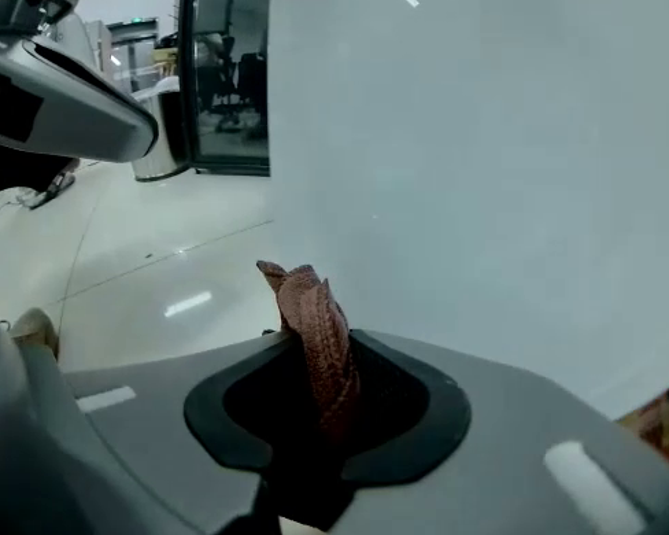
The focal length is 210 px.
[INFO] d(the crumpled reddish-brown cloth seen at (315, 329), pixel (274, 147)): 15.5cm
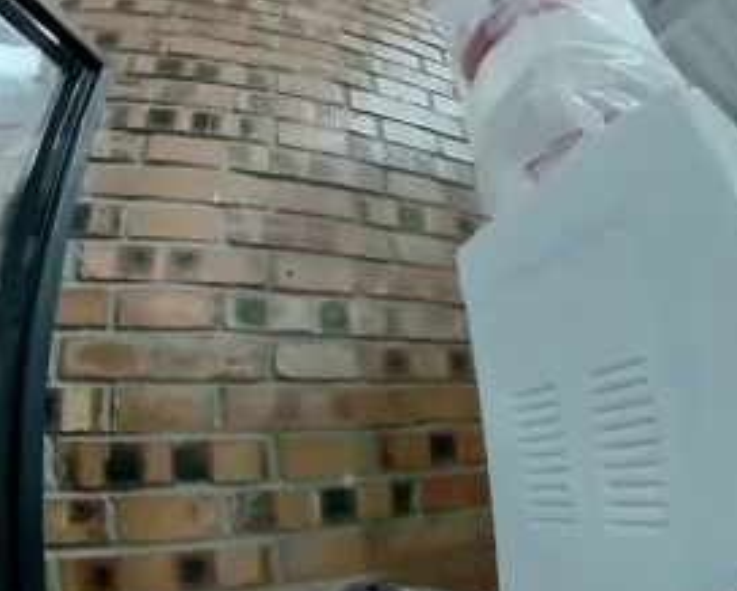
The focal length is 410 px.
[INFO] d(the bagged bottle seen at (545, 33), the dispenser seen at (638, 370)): 35.4cm
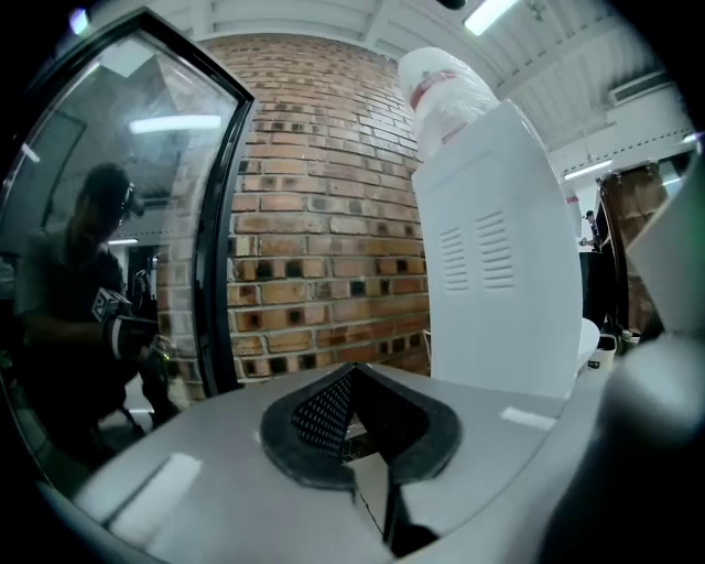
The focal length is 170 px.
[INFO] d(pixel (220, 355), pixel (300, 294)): 23.1cm
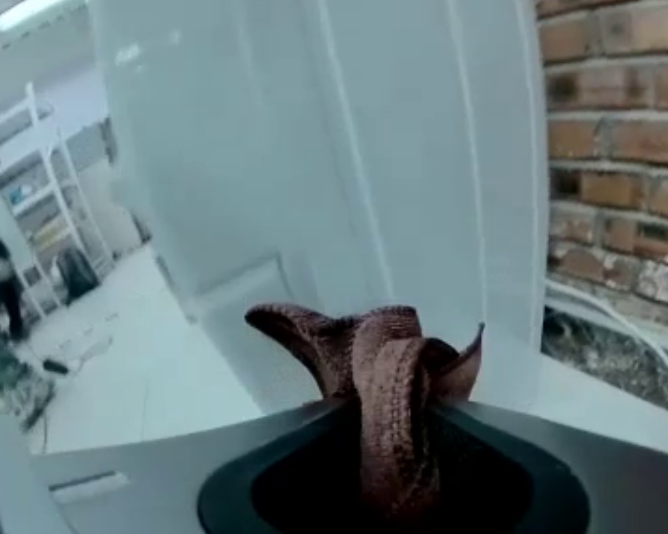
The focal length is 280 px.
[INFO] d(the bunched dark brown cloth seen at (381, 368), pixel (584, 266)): 40.9cm
